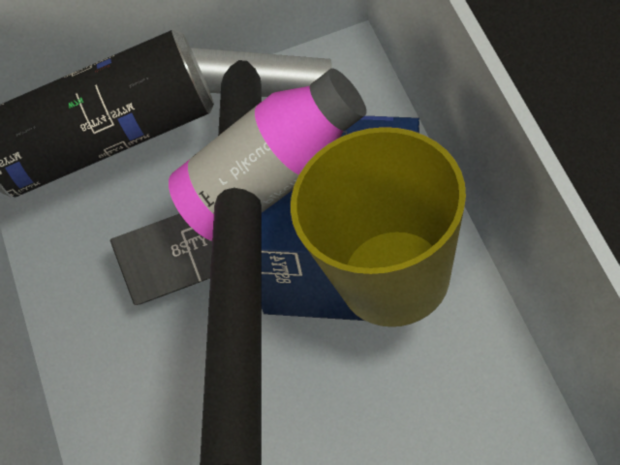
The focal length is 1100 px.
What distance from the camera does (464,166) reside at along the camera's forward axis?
2.189 ft

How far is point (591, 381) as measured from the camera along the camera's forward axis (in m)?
0.573

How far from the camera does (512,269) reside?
64.5 cm

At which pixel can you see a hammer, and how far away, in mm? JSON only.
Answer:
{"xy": [239, 263], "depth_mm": 526}

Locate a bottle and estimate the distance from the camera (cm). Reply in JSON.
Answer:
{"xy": [265, 147], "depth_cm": 56.2}

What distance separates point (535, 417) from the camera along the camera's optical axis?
63.5cm

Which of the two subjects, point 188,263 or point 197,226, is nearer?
point 197,226

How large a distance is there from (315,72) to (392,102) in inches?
3.36

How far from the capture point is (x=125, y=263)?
0.653 metres

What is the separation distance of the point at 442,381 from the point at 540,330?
64mm

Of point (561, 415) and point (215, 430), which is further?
point (561, 415)

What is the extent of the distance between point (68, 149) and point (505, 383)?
0.940 feet

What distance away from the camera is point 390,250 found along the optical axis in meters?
0.587

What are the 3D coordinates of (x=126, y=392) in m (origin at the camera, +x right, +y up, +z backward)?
(-0.111, -0.097, -0.666)

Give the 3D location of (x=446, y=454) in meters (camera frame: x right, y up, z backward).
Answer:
(0.078, -0.127, -0.629)

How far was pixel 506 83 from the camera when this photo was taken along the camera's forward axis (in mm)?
545

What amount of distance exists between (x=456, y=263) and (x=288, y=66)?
16.0cm

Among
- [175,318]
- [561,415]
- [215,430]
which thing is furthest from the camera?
[175,318]

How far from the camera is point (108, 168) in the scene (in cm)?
74.4
